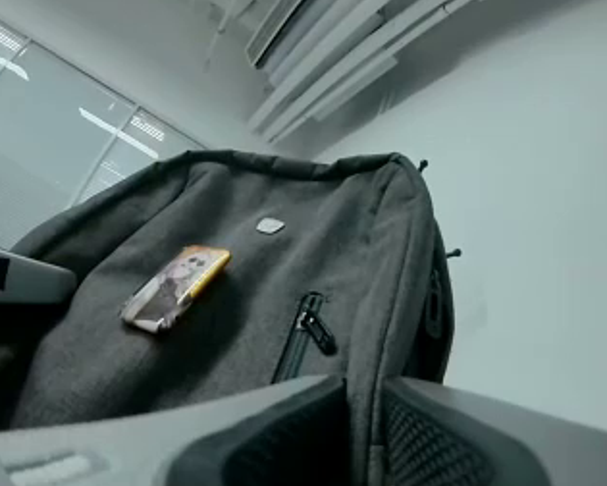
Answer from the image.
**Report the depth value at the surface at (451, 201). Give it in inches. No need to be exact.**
37

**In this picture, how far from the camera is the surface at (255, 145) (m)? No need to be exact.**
2.52

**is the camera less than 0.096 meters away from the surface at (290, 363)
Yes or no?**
no

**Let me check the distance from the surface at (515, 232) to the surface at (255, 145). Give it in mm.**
2265

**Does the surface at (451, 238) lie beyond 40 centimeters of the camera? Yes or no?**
yes

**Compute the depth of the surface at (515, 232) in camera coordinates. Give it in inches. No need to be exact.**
26

